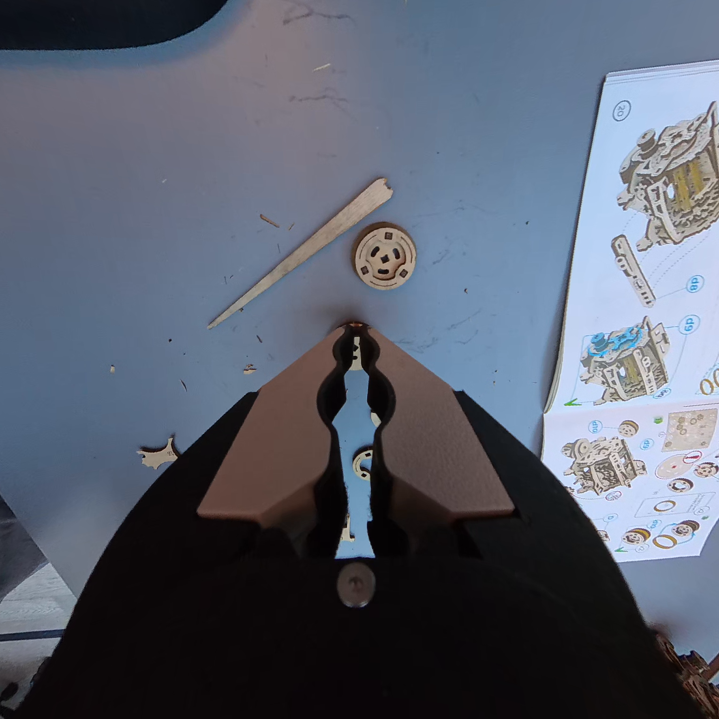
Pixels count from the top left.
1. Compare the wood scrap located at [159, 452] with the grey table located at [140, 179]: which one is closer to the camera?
The grey table.
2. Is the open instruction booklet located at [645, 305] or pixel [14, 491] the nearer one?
The open instruction booklet located at [645, 305].
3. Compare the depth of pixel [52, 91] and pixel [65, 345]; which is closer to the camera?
Pixel [52, 91].
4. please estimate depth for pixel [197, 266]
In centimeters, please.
14.6 cm.
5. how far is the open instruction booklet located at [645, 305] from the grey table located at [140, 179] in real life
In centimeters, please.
23.2 cm.
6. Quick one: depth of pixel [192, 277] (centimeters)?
14.8 cm.
